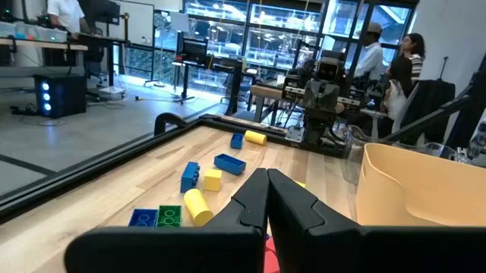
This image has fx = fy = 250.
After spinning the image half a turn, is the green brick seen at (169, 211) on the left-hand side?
No

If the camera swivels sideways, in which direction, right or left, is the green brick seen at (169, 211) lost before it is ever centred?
Right

